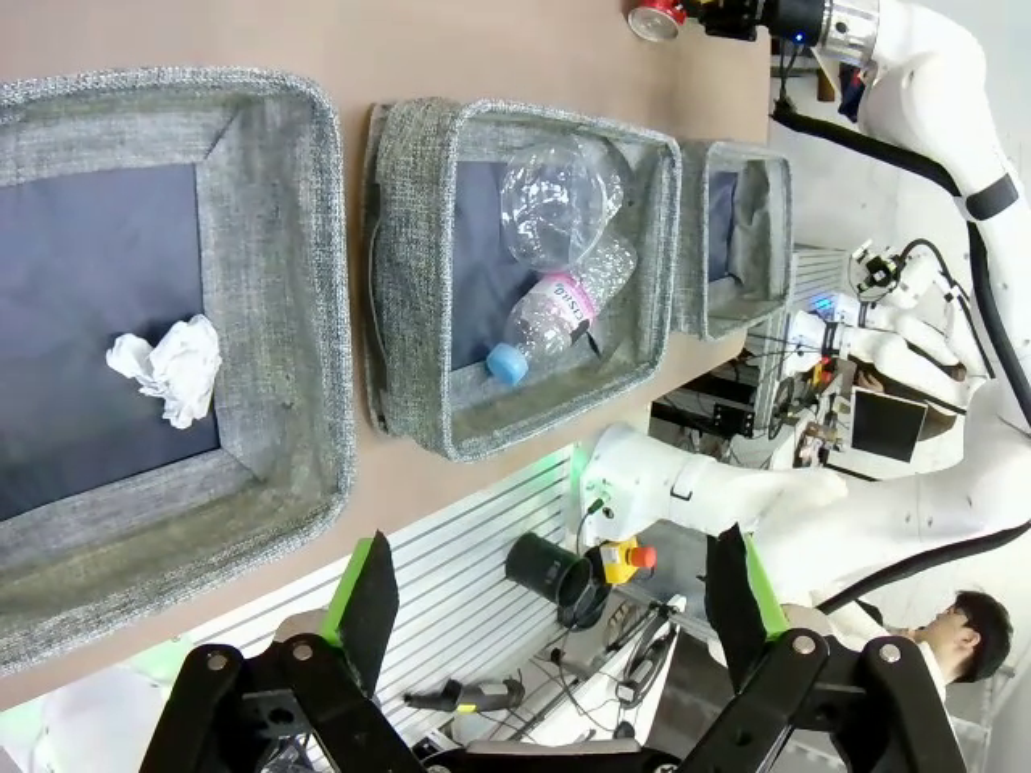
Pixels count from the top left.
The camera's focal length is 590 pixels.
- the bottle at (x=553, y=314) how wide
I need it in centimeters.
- I'd put it at 5.4 centimeters.
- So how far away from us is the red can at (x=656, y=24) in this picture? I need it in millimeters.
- About 489 millimeters from the camera.
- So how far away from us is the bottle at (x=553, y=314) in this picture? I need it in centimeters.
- Roughly 45.2 centimeters.
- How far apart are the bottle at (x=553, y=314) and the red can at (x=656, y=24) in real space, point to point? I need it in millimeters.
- I get 325 millimeters.
